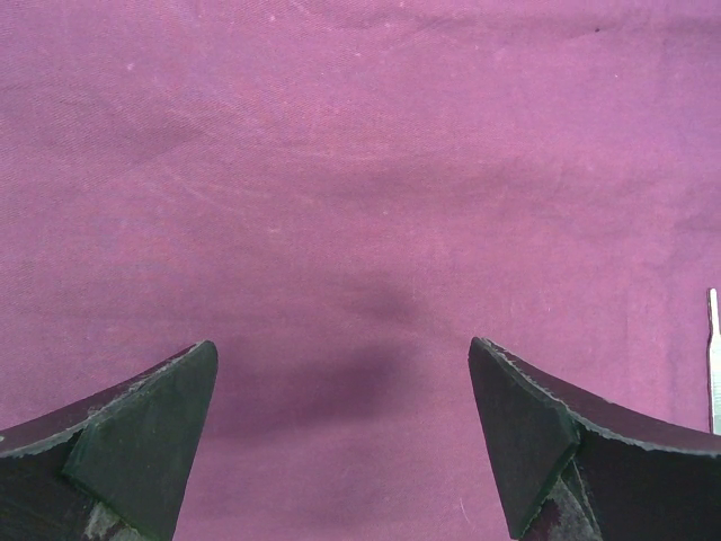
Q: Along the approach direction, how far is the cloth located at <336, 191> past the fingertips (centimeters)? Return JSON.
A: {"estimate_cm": 6}
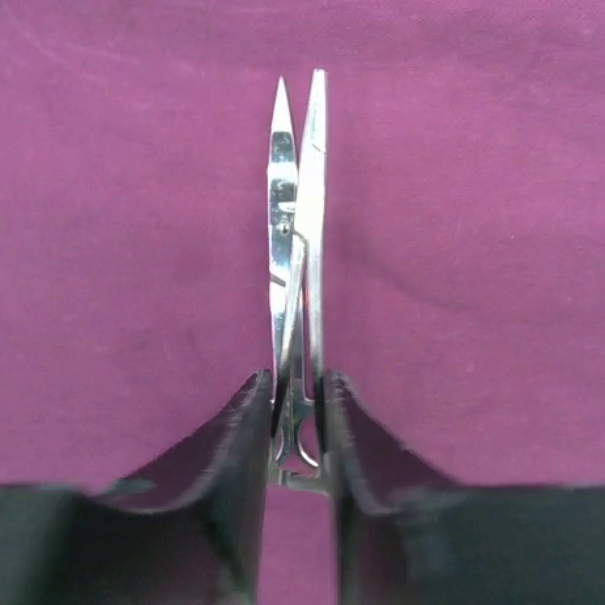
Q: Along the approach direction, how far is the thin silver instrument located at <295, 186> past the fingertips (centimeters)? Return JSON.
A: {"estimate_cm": 6}
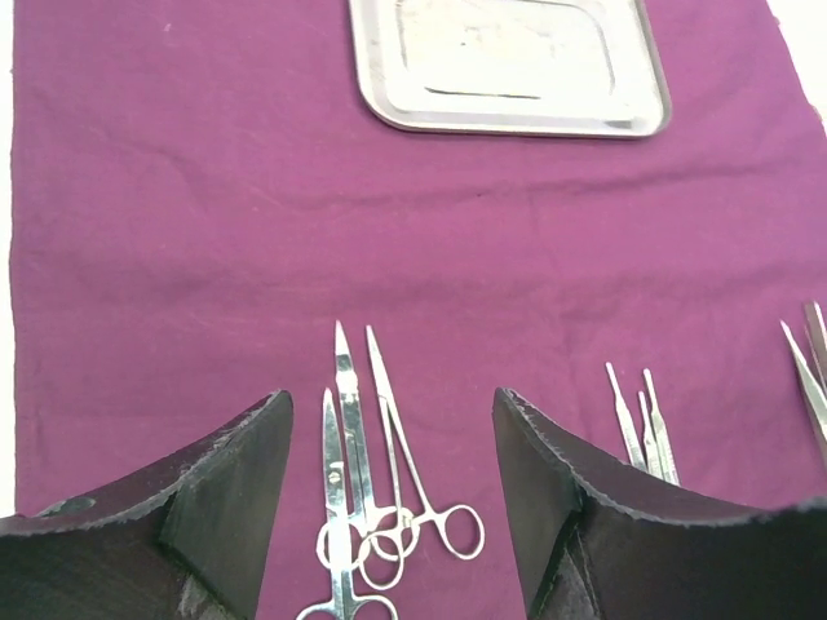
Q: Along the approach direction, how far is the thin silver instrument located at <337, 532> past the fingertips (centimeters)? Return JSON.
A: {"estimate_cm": 1}
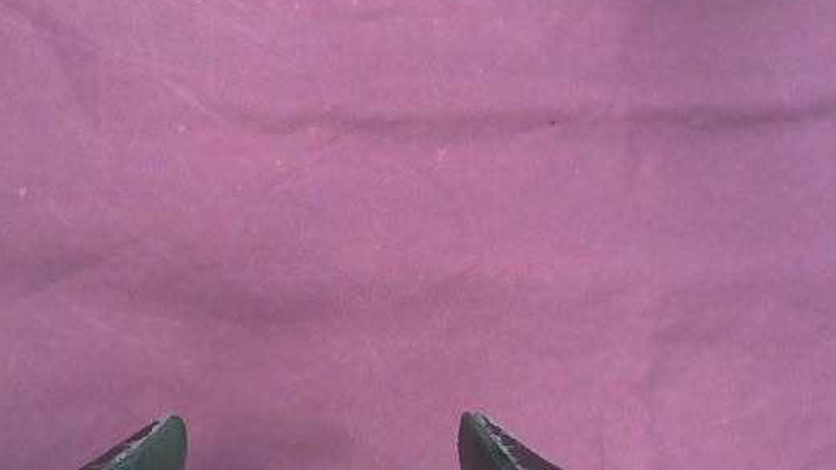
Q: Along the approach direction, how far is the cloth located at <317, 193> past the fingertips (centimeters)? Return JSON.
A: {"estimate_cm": 11}
